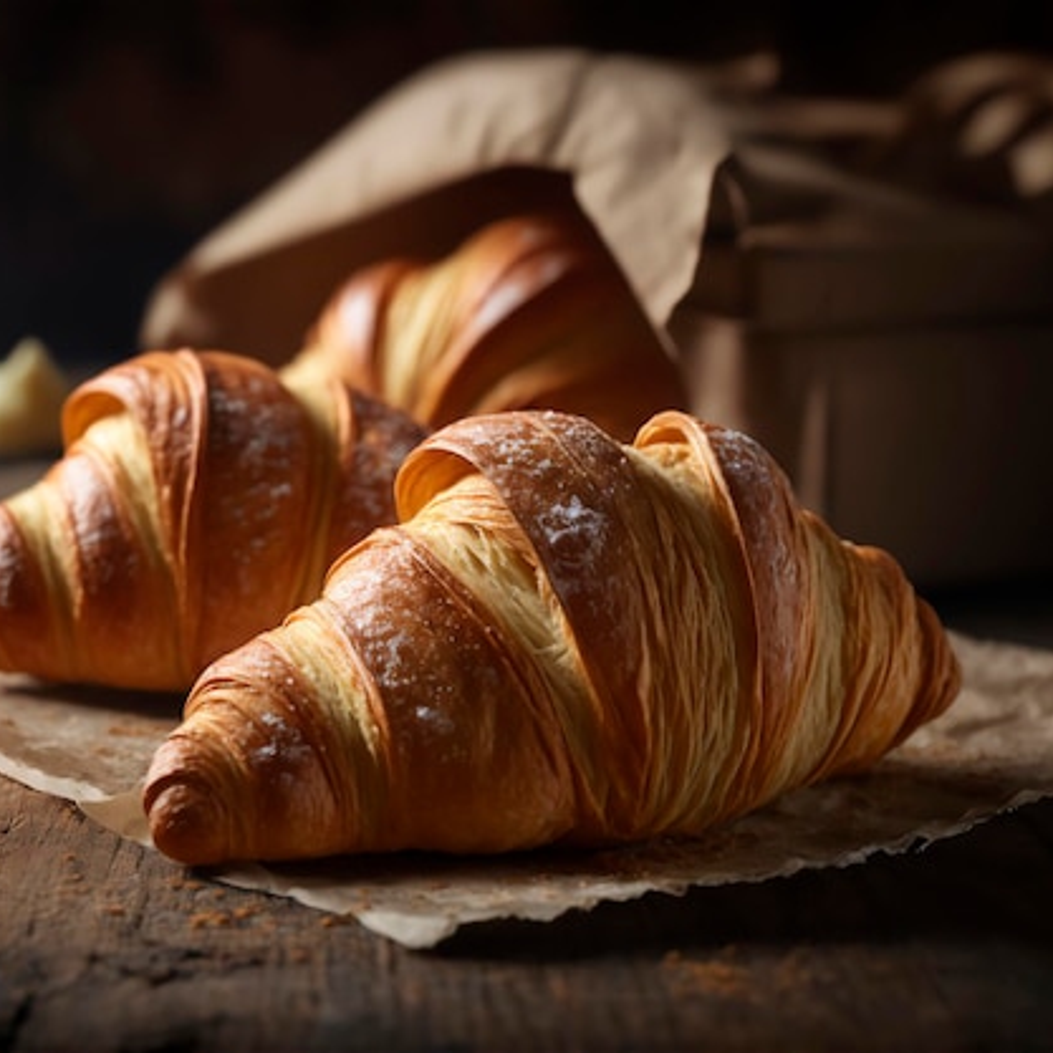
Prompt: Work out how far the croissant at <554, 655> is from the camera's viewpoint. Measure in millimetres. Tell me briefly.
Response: Looks like 495 millimetres.

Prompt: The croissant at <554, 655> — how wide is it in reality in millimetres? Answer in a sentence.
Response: It measures about 77 millimetres.

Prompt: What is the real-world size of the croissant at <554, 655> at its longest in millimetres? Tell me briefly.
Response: 136 millimetres.

